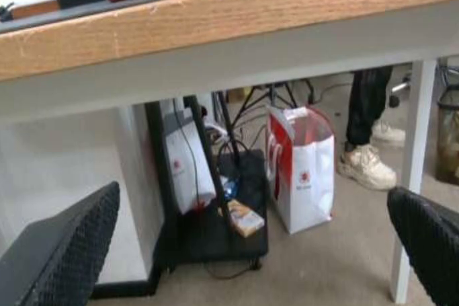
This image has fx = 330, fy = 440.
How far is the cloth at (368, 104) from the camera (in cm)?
150.3
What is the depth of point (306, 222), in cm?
129.7
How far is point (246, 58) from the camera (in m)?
0.253
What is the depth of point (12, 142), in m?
0.979
